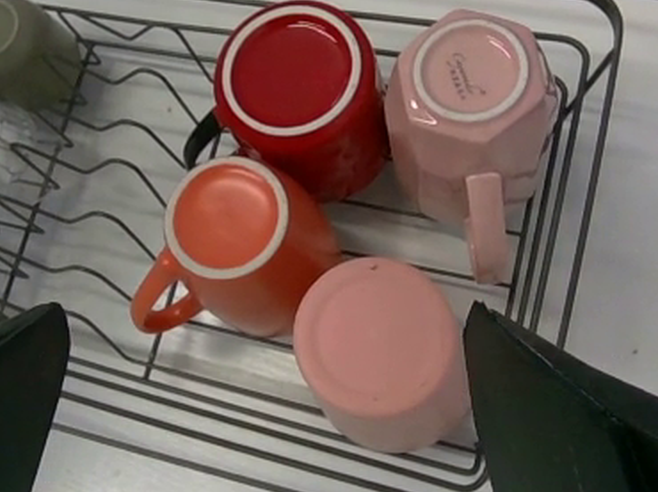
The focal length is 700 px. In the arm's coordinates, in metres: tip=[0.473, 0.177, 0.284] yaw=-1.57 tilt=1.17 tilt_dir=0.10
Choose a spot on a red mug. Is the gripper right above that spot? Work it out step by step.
Red mug: at (296, 75)
Going straight down, the gripper lands at: (345, 373)
Gap right in the picture ≈ -0.028 m
Gap up in the picture ≈ 0.148 m
Picture right, in the arm's axes = (cos(yaw), sin(yaw)) = (cos(-1.57), sin(-1.57)) = (0.001, -1.000)
Picture up, in the arm's axes = (-sin(yaw), cos(yaw)) = (1.000, 0.001)
Move = gap right * picture right + gap up * picture up = -0.028 * (0.001, -1.000) + 0.148 * (1.000, 0.001) = (0.148, 0.028) m
New position = tip + move = (0.473, 0.177) + (0.148, 0.028) = (0.621, 0.205) m
Distance to move = sqrt(0.148^2 + 0.028^2) = 0.151 m
Lined up (within 0.02 m)? 0.151 >= 0.02, so no
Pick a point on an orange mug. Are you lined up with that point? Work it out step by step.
Orange mug: at (248, 238)
Going straight down, the gripper lands at: (345, 373)
Gap right in the picture ≈ -0.046 m
Gap up in the picture ≈ 0.062 m
Picture right, in the arm's axes = (cos(yaw), sin(yaw)) = (cos(-1.57), sin(-1.57)) = (0.001, -1.000)
Picture up, in the arm's axes = (-sin(yaw), cos(yaw)) = (1.000, 0.001)
Move = gap right * picture right + gap up * picture up = -0.046 * (0.001, -1.000) + 0.062 * (1.000, 0.001) = (0.062, 0.046) m
New position = tip + move = (0.473, 0.177) + (0.062, 0.046) = (0.535, 0.223) m
Distance to move = sqrt(0.062^2 + 0.046^2) = 0.077 m
Lined up (within 0.02 m)? 0.077 >= 0.02, so no
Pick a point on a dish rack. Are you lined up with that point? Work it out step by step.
Dish rack: at (208, 398)
Going straight down, the gripper lands at: (345, 373)
Gap right in the picture ≈ -0.105 m
Gap up in the picture ≈ 0.000 m
Picture right, in the arm's axes = (cos(yaw), sin(yaw)) = (cos(-1.57), sin(-1.57)) = (0.001, -1.000)
Picture up, in the arm's axes = (-sin(yaw), cos(yaw)) = (1.000, 0.001)
Move = gap right * picture right + gap up * picture up = -0.105 * (0.001, -1.000) + 0.000 * (1.000, 0.001) = (0.000, 0.105) m
New position = tip + move = (0.473, 0.177) + (0.000, 0.105) = (0.473, 0.282) m
Distance to move = sqrt(0.000^2 + 0.105^2) = 0.105 m
Lined up (within 0.02 m)? 0.105 >= 0.02, so no
